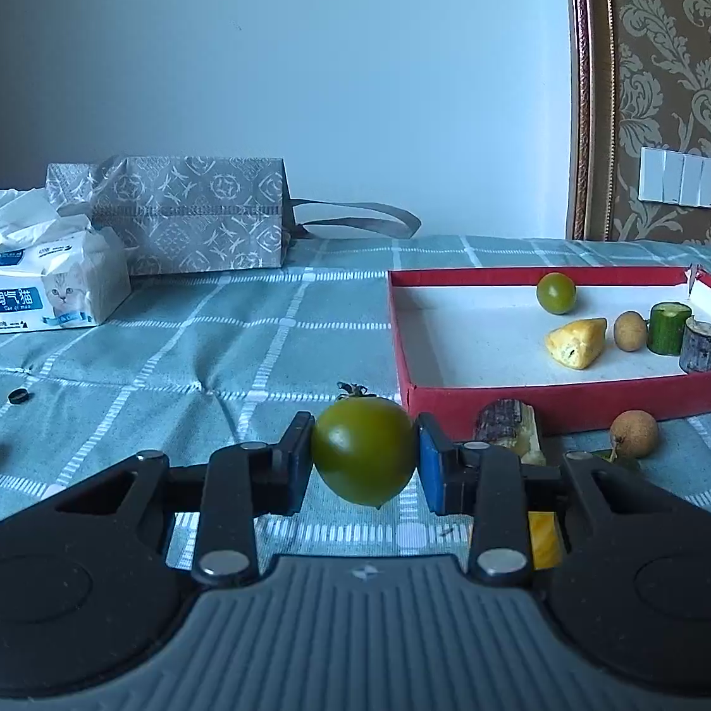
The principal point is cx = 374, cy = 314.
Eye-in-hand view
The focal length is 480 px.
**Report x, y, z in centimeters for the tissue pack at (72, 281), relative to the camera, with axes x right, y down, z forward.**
(-25.0, -2.5, 35.0)

